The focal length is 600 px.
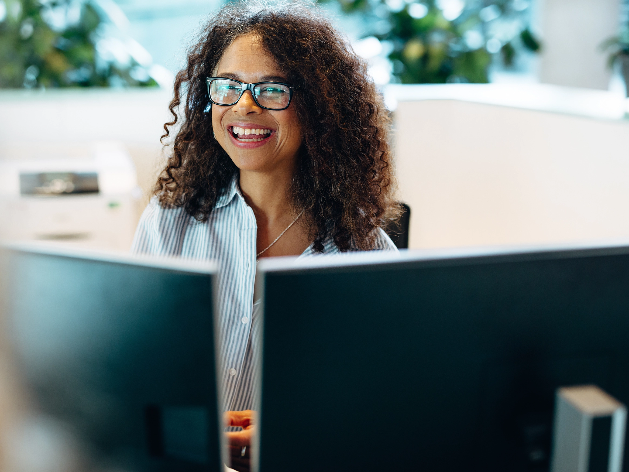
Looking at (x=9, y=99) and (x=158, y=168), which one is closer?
(x=158, y=168)

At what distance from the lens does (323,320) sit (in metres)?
0.56

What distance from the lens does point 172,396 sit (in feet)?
1.84

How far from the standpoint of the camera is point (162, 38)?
365 centimetres

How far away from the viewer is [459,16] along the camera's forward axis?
13.7 ft

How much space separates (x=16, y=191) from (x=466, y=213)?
5.74 ft

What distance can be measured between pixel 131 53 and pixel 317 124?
2.50 m

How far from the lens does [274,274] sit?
0.52 metres

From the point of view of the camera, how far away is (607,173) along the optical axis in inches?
63.7

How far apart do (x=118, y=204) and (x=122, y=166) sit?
18 centimetres

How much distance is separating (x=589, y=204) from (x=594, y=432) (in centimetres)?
123

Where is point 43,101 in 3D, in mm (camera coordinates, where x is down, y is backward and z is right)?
(-633, -2824, -1276)

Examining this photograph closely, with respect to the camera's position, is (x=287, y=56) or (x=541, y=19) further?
(x=541, y=19)

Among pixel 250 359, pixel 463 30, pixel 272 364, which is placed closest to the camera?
pixel 272 364

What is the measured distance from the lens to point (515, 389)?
2.01 feet

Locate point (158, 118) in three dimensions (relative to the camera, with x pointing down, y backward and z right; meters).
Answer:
(-0.58, -2.96, -0.77)

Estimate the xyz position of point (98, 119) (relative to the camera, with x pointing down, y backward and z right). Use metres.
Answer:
(-0.56, -2.91, -1.05)

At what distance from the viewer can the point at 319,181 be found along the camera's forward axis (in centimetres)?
134

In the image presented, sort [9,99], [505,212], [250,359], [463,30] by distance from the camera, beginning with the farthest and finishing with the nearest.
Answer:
[463,30], [9,99], [505,212], [250,359]

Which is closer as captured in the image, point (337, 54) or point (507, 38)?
point (337, 54)

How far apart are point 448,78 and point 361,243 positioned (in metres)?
3.18

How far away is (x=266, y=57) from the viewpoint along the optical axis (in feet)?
4.16

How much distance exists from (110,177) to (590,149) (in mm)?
1786
